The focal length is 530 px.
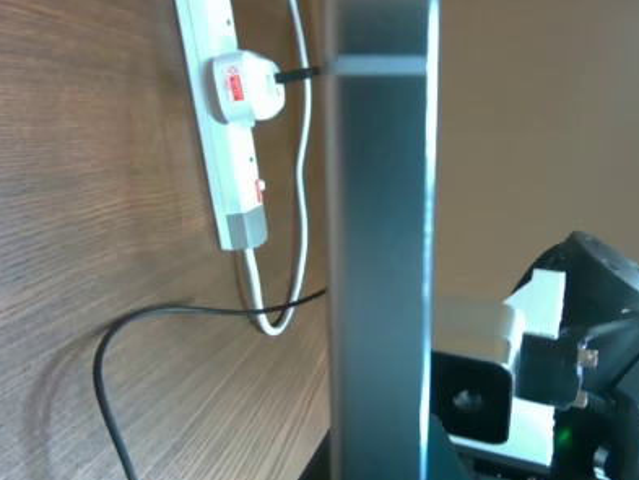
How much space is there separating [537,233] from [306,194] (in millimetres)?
375

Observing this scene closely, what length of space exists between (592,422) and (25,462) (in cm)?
25.6

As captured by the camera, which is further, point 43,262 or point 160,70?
point 160,70

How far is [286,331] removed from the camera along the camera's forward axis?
566 millimetres

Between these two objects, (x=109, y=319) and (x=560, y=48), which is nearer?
(x=109, y=319)

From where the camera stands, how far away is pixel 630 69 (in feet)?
2.292

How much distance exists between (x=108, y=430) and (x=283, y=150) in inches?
14.71

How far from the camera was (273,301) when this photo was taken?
21.04 inches

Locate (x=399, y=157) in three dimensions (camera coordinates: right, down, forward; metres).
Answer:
(0.008, -0.008, 0.052)

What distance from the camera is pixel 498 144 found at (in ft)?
2.494

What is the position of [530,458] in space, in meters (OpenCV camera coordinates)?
(0.072, 0.075, 0.170)

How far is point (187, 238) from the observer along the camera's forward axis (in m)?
0.390

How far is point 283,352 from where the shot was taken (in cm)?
55.1

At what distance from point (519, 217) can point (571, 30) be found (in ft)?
0.903

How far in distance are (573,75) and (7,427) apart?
75.6cm

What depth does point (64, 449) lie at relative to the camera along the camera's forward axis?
0.264m

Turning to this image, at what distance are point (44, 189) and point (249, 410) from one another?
268 millimetres

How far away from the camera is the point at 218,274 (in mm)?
431

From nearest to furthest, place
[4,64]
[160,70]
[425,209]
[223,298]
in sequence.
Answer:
[425,209] → [4,64] → [160,70] → [223,298]

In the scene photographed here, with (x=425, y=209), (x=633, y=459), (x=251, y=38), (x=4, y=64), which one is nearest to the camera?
(x=425, y=209)

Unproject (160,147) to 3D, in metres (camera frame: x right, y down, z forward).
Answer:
(-0.103, -0.061, 0.366)

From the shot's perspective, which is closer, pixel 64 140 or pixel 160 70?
pixel 64 140

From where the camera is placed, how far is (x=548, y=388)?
14.5cm
